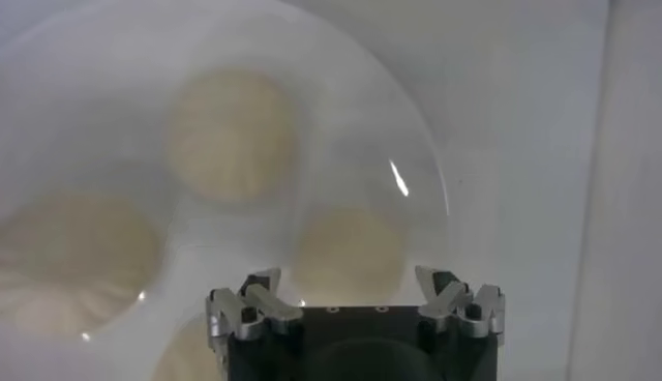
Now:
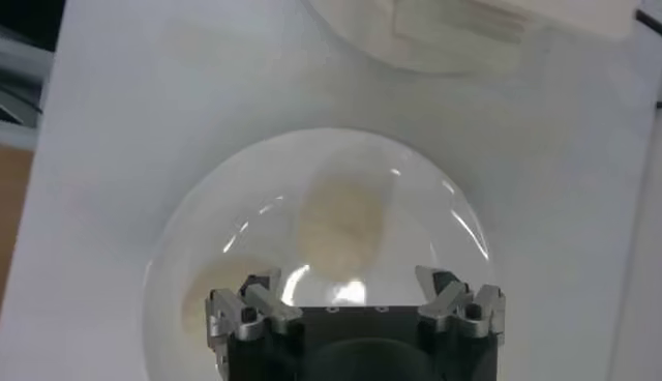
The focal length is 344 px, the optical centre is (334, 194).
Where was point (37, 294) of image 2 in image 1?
out of view
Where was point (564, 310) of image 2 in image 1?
[518, 220]
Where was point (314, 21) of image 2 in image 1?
out of view
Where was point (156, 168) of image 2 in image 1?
out of view
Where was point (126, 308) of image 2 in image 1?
out of view
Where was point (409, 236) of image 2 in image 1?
[325, 139]
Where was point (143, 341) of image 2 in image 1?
out of view
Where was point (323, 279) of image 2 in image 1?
[214, 202]
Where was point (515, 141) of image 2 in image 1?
[450, 17]
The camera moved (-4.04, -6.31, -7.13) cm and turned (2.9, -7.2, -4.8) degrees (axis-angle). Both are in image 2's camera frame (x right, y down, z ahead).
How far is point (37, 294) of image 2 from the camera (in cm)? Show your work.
Same point in image 1: out of view, so can't triangulate
Depth by eye ≈ 26.8 cm
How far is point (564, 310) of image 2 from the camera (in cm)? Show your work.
Same point in image 1: (518, 220)
Lens distortion: small
Without the rotation = (518, 220) rotated by (-2.9, 7.2, 4.8) degrees = (575, 259)
Shift in y = 259 - 310 = -51 px
Pixels from centre = 259 - 194 = 65 px
Depth = (focal length * move down - pixels from centre * move ahead) / shift = (344 * (-6.31) - 65 * (-7.13)) / (-51) = (-2170.64 - (-463.45)) / (-51) = -1707.19 / (-51) = 33.5 cm
